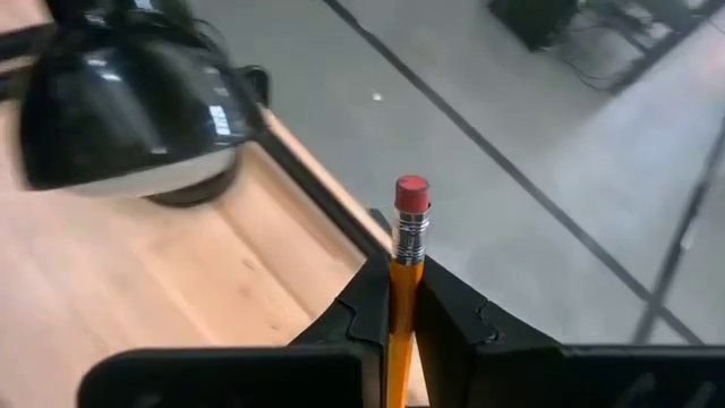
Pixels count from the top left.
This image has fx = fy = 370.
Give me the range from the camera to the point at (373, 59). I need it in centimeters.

189.7 cm

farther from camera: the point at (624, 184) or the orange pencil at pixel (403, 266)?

the point at (624, 184)

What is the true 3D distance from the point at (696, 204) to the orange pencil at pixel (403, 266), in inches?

110.7 in

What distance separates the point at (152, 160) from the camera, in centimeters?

19.4 cm

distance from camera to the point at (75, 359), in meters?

0.323 m

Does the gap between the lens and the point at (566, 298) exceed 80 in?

nope

